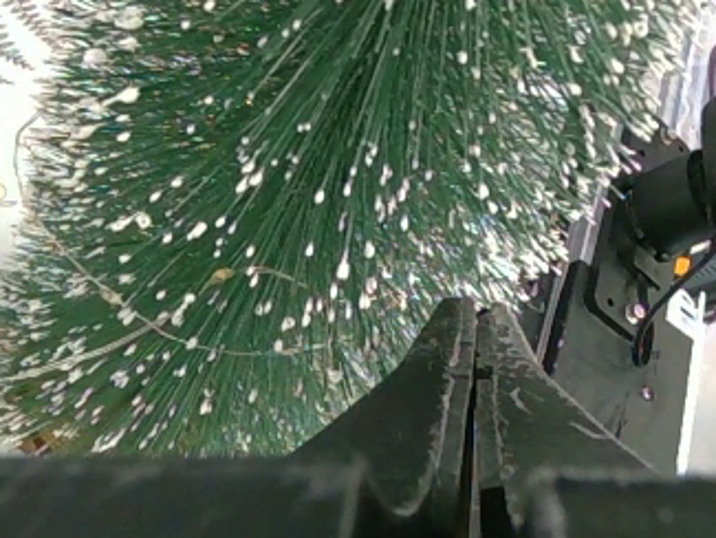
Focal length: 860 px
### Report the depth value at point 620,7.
roughly 0.12 m

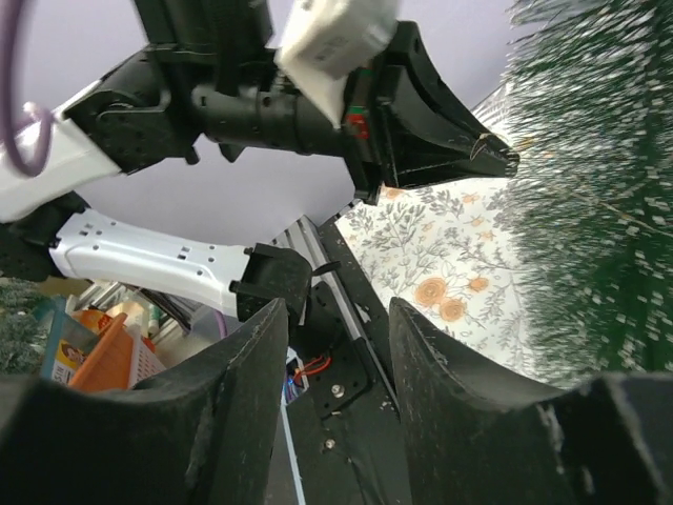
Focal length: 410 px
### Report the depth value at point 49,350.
roughly 0.47 m

